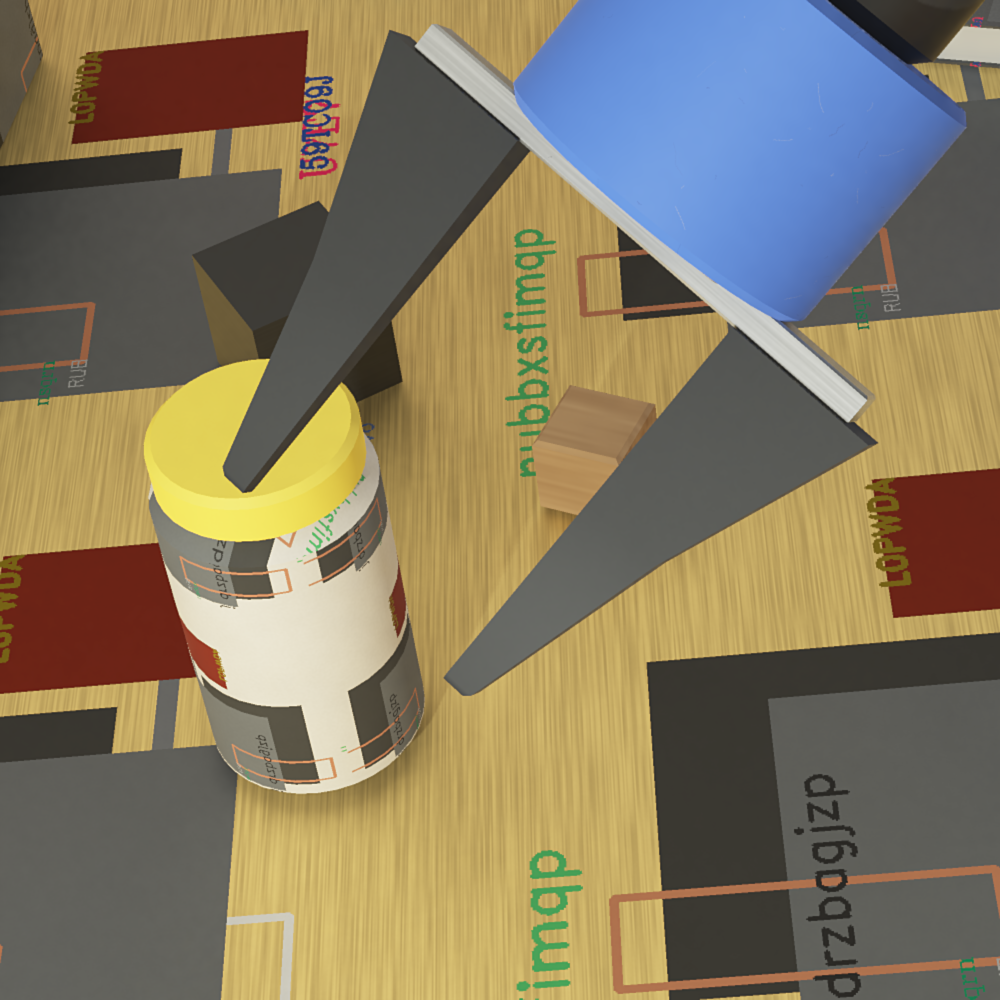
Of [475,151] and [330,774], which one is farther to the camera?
[330,774]

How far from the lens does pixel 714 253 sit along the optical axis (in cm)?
44.7

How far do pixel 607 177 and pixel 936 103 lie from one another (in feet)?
0.181

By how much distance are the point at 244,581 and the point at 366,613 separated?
0.127 ft

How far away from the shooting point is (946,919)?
2.305 feet

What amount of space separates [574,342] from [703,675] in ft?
0.492

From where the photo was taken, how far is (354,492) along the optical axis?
2.286 ft

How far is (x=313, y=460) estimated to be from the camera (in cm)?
68.3

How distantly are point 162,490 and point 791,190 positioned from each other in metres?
0.279

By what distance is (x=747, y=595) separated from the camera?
791 millimetres

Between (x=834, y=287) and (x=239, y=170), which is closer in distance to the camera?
(x=834, y=287)

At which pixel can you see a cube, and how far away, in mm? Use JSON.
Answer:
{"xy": [586, 445], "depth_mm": 803}

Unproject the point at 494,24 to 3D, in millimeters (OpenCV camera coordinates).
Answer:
(-2, -175, 1009)

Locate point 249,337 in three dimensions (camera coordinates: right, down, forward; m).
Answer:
(-0.076, -0.050, 0.837)

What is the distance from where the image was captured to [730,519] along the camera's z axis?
0.472 meters

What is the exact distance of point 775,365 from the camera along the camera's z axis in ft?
1.531

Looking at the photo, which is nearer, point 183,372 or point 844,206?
point 844,206

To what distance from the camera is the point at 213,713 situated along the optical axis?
0.745 meters
